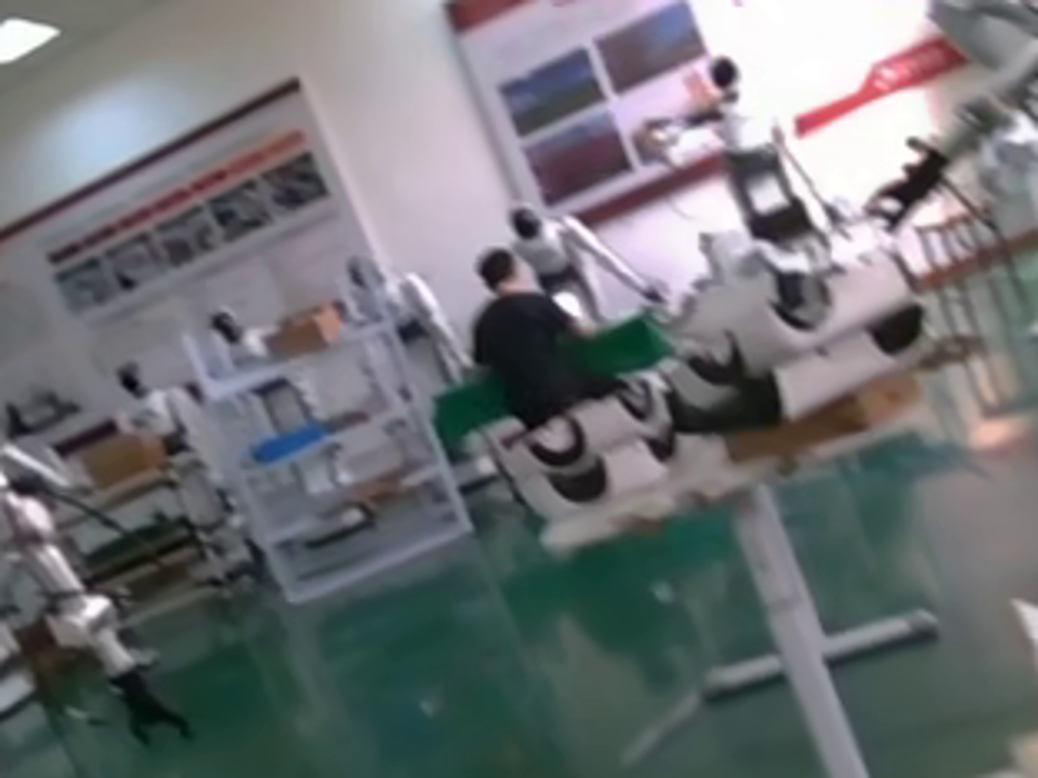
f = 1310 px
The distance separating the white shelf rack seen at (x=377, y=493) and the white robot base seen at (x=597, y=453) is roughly 362.9 cm.
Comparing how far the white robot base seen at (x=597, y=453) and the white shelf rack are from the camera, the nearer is the white robot base.
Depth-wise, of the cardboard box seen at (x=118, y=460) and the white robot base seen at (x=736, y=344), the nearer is the white robot base.
